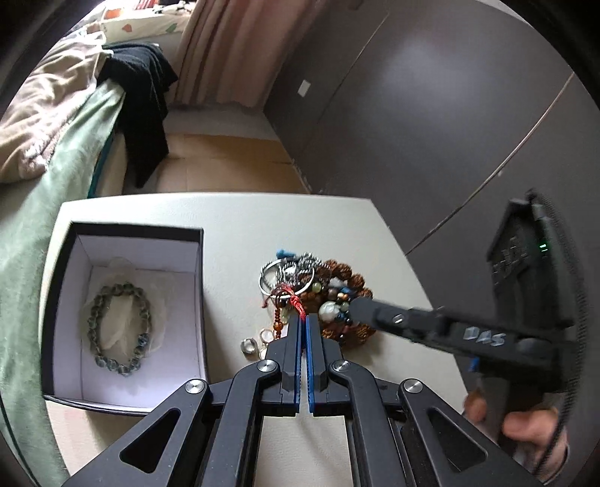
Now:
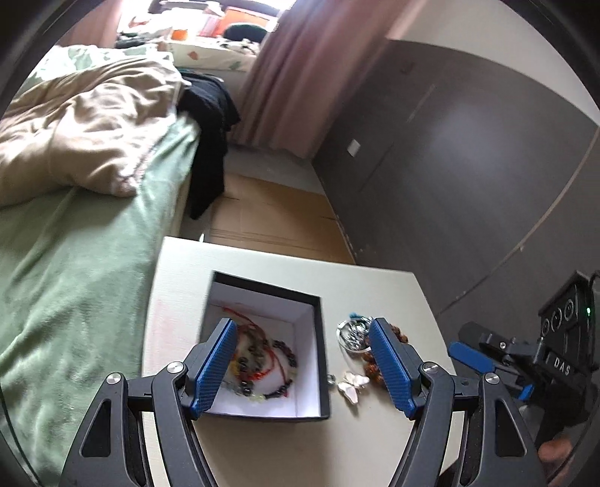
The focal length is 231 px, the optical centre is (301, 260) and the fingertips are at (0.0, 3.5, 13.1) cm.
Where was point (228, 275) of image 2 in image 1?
[89, 223]
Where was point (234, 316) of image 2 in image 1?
[113, 276]
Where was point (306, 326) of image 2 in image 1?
[193, 273]
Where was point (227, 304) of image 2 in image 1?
[106, 262]
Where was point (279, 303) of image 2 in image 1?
[158, 248]
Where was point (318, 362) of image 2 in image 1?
[202, 320]
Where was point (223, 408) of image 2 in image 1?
[106, 397]
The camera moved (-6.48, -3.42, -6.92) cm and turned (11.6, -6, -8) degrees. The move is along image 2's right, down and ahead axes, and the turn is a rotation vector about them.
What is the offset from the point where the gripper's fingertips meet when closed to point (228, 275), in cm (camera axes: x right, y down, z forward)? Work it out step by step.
Same point in image 1: (89, 223)
Lens distortion: too large to triangulate
Estimated depth ≈ 19.0 cm
Right of the camera ≈ -6.2 cm
Down from the camera ≈ 1.3 cm
From the fingertips = (right, down, depth) − fingertips = (-6.2, 1.3, 19.0) − (0.0, 3.5, 13.1) = (-6.2, -2.2, 5.9) cm
Is that point where the fingertips would close? no
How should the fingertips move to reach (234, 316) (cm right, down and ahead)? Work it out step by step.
Same point in image 1: (113, 276)
Lens distortion: too large to triangulate
Estimated depth ≈ 21.7 cm
Right of the camera ≈ -6.7 cm
Down from the camera ≈ 5.6 cm
From the fingertips = (right, down, depth) − fingertips = (-6.7, 5.6, 21.7) − (0.0, 3.5, 13.1) = (-6.7, 2.1, 8.6) cm
Is that point where the fingertips would close? no
